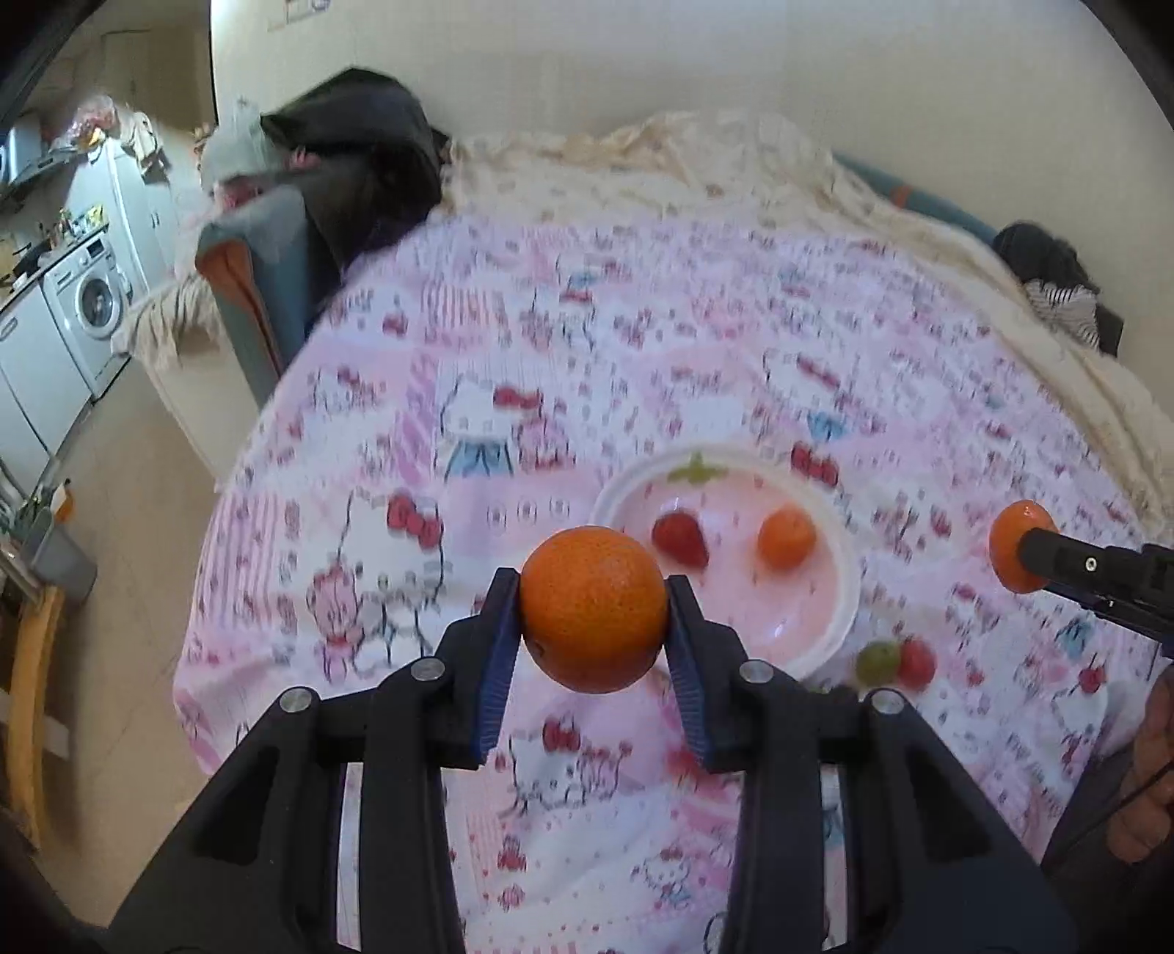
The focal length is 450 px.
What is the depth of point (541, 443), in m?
0.35
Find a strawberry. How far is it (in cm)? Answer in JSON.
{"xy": [679, 538], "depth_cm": 29.6}
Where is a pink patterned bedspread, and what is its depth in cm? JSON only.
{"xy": [483, 372], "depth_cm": 41.9}
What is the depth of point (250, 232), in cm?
30.2
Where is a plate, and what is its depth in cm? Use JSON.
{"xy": [792, 621], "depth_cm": 28.0}
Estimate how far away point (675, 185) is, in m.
1.04
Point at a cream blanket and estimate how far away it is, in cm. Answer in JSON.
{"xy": [735, 166], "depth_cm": 110.8}
